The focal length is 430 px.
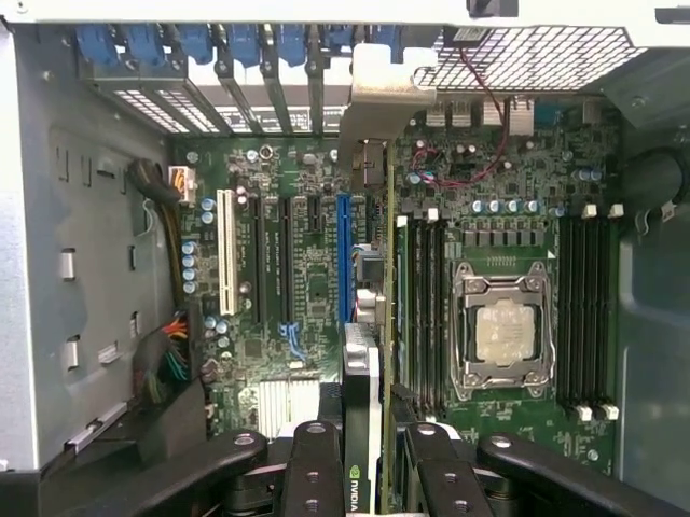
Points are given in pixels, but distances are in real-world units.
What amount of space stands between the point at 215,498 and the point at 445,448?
0.052 metres

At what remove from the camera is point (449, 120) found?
28.9 cm

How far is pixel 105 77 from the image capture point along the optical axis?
0.617 ft

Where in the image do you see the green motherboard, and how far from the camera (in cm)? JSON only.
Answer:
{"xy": [313, 291], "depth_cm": 30.6}

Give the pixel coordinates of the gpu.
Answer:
[364,366]

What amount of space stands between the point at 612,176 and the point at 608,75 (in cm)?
9.4

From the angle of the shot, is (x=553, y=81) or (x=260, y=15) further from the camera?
(x=553, y=81)

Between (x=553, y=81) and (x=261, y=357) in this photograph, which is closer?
(x=553, y=81)

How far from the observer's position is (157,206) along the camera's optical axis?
277 mm

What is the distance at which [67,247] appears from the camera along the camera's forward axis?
18.1 centimetres

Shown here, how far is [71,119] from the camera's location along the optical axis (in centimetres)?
18.4

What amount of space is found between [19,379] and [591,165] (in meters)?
0.361

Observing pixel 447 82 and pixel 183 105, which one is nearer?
pixel 183 105

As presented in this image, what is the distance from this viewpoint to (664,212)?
0.902 ft

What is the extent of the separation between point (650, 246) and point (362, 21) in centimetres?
25.8

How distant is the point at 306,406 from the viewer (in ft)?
1.001

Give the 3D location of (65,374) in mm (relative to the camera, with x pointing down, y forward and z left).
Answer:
(47, 177, 118)

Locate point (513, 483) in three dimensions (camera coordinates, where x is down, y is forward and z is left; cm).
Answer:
(4.9, 9.3, -3.7)

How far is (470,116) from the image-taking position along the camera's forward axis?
0.289 m
